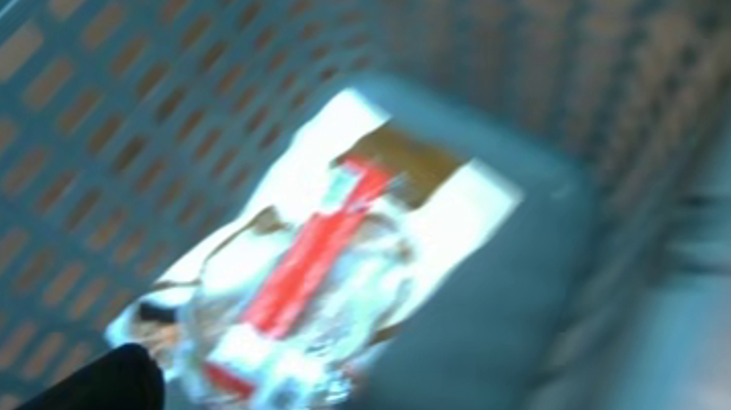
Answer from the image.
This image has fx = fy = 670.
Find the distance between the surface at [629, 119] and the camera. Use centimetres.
I'd estimate 35.0cm.
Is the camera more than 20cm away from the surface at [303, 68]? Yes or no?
Yes
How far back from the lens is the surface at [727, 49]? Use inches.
Roughly 9.3in.
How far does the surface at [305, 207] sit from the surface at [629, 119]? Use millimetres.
The distance is about 214mm.
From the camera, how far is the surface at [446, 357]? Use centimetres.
Roughly 40.8cm.
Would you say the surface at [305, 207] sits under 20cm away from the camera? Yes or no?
No
